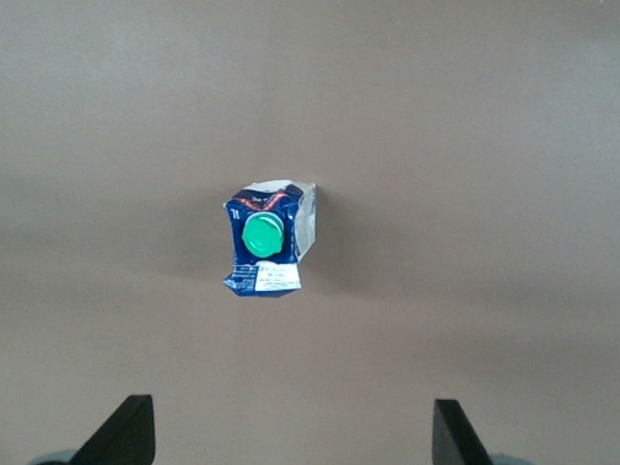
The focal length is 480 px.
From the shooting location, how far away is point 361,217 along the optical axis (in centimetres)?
56.1

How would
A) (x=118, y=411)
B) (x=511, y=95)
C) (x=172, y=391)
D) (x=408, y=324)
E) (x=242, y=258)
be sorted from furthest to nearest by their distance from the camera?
(x=172, y=391), (x=408, y=324), (x=511, y=95), (x=242, y=258), (x=118, y=411)

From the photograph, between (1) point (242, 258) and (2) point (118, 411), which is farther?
(1) point (242, 258)

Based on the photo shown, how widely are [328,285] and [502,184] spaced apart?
237 mm

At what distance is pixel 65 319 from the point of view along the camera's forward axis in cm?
61.0

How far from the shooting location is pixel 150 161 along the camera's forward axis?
56.5 cm

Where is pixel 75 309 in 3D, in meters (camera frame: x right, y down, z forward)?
(-0.295, 0.098, 0.606)

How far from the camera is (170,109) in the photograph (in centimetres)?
55.2

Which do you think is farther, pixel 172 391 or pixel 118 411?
pixel 172 391

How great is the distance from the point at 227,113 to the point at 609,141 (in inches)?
17.22

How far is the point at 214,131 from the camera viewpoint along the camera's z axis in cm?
55.3

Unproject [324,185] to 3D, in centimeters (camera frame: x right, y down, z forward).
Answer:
(1.8, -5.4, 55.7)

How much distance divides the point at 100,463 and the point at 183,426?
56.1 centimetres

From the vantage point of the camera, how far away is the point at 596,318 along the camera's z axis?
56.4cm

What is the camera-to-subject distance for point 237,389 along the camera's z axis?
0.612 metres

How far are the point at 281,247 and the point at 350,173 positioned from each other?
8.23 inches

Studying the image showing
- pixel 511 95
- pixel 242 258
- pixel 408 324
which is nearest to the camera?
pixel 242 258

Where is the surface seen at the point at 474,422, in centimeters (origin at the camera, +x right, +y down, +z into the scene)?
(21.3, 24.6, 60.0)

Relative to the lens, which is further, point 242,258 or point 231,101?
point 231,101

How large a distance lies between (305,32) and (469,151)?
22.8 centimetres

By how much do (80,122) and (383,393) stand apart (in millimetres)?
493

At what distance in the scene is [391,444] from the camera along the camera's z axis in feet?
2.013

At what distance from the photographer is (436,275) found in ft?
1.862
